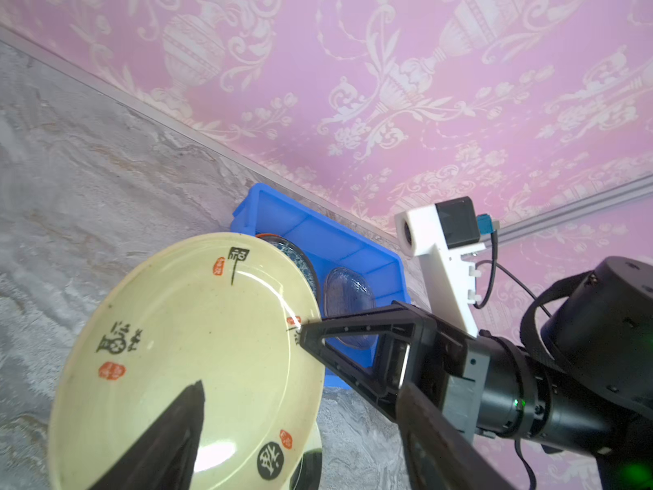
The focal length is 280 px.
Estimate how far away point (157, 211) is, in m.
0.387
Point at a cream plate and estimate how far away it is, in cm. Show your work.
Location: (201, 315)
Edges: (67, 361), (316, 361)
Apparent size = 316 − 67 = 249 px
Real size ≈ 14.5 cm
Distance = focal length × real size / apparent size = 280 × 14.5 / 249 = 16.3 cm
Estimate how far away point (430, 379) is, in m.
0.170
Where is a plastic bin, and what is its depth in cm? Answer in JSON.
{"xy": [332, 246], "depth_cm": 52.7}
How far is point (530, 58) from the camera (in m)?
0.403
